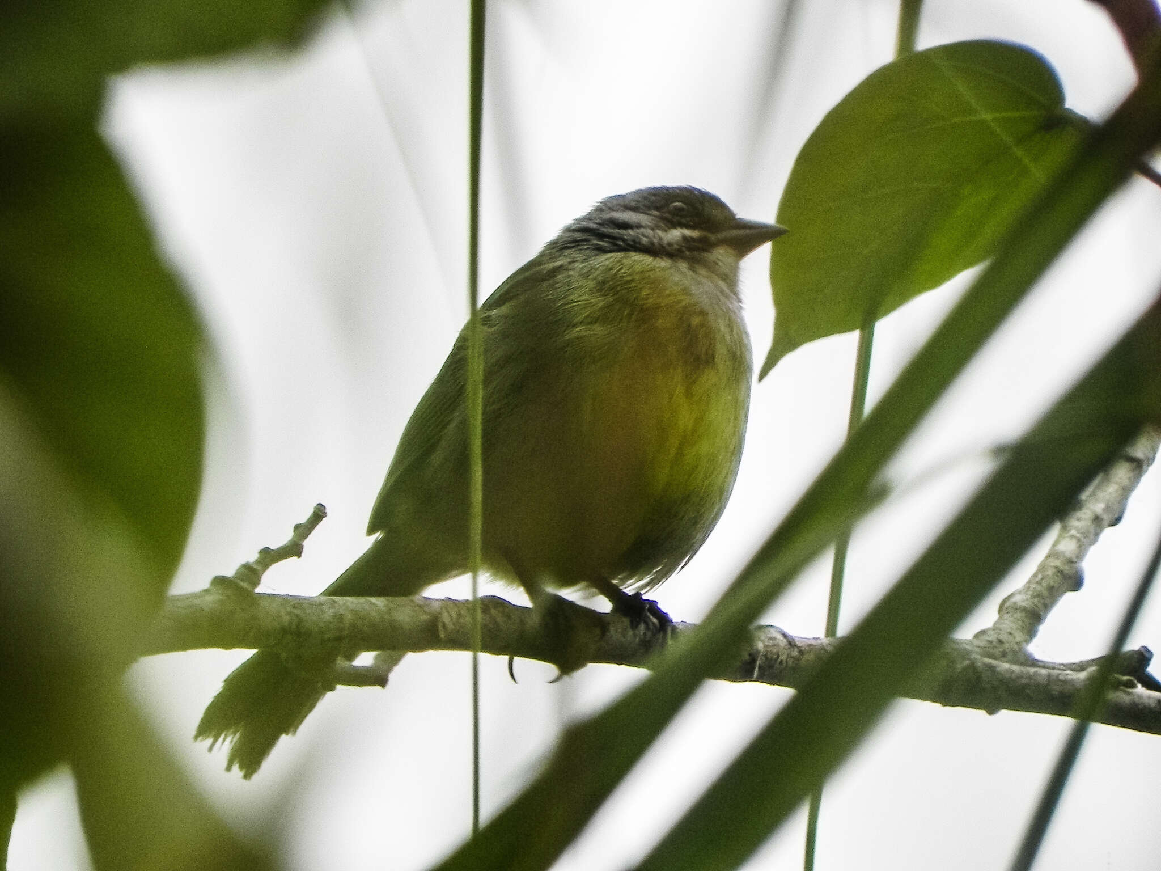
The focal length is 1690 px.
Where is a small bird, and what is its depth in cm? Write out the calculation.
Location: (558, 433)
Opposite edges: (228, 768), (766, 224)
Apparent span = √((766 - 228)² + (768 - 224)²) = 765 px
Physical span ≈ 14.5 cm
Depth = focal length × physical span / apparent span = 1690 × 14.5 / 765 = 32.0 cm
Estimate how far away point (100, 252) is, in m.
0.164
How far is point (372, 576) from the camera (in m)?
0.349
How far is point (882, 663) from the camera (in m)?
0.143
